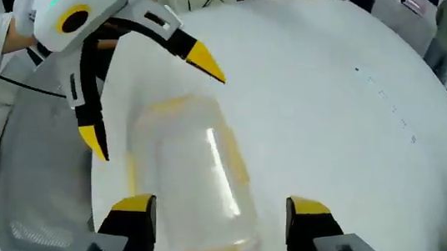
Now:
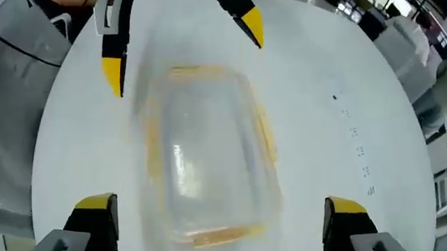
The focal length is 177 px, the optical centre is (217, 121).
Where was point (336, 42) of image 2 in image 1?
[340, 24]
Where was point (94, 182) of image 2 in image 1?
[172, 195]
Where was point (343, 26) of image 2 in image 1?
[339, 7]
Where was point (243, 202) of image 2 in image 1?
[317, 172]
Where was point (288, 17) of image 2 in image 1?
[293, 13]
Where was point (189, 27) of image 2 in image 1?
[216, 43]
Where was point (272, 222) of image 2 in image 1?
[345, 184]
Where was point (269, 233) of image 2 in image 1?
[346, 194]
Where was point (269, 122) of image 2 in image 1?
[315, 102]
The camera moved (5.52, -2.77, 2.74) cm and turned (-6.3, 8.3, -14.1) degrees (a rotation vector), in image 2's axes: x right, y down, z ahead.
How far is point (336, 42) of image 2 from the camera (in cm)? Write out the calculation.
Same point in image 1: (340, 24)
Lens distortion: too large to triangulate
Estimated depth ~ 44.2 cm
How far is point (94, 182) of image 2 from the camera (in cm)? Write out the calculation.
Same point in image 1: (172, 195)
Lens distortion: too large to triangulate
Estimated depth ~ 18.6 cm
